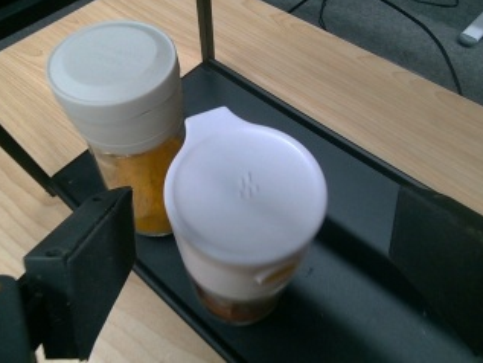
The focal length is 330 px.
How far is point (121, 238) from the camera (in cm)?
8.6
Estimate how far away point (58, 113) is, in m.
0.33
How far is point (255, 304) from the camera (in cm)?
15.7
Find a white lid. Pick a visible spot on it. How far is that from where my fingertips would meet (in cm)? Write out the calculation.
Where the fingertips would meet: pixel (257, 199), depth: about 11.2 cm
White lid: pixel (113, 69), depth: about 13.8 cm
Ahead = object depth - fingertip depth = 13.8 - 11.2 = 2.6 cm
Right of the fingertips: about -5.8 cm
Down from the fingertips: about -5.3 cm
Distance = sqrt(ahead^2 + right^2 + down^2) = sqrt(2.6^2 + (-5.8)^2 + (-5.3)^2) = 8.3 cm
